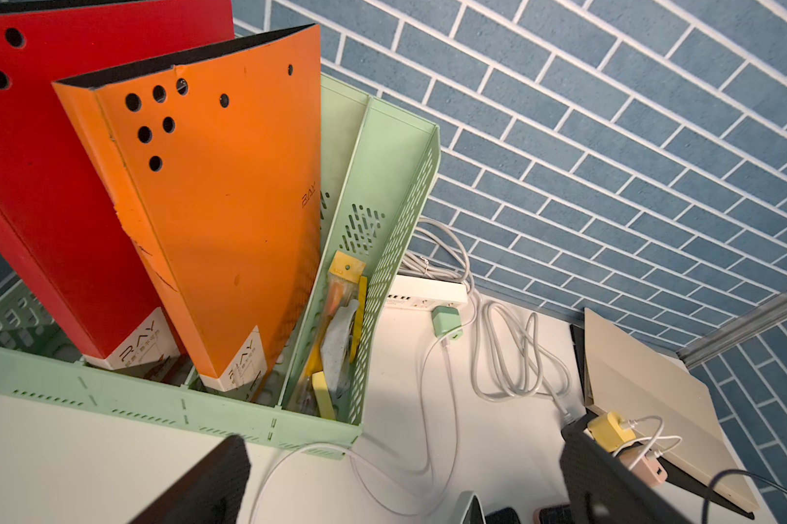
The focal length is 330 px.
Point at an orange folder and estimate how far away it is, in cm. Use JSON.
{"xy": [199, 125], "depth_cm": 20.4}
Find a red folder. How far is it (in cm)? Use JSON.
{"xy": [24, 181], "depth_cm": 18.6}
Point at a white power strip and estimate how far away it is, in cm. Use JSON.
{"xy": [413, 293], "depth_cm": 51.5}
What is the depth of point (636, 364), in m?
0.658
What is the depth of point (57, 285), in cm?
21.8
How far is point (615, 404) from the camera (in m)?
0.564
